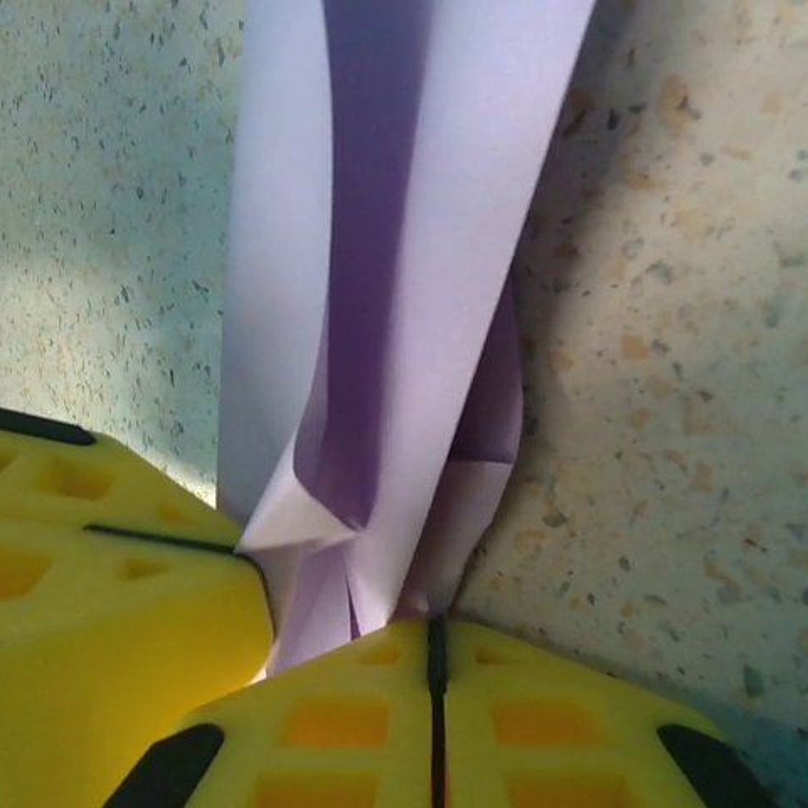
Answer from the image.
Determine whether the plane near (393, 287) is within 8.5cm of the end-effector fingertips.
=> yes
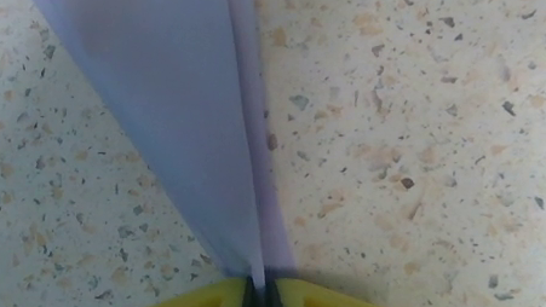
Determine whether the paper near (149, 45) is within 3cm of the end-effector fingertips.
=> no
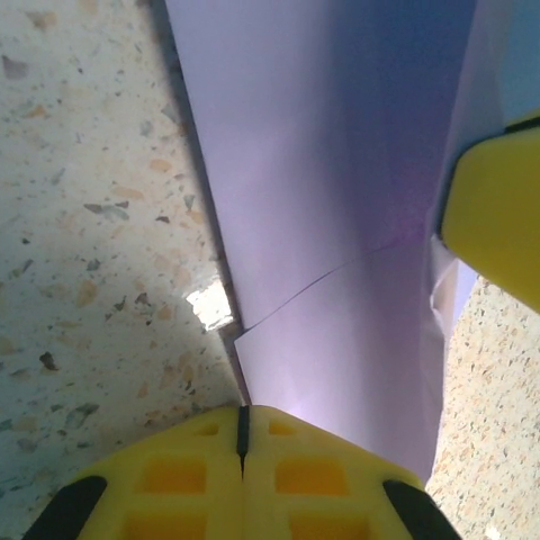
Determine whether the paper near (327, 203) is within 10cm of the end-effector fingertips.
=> yes
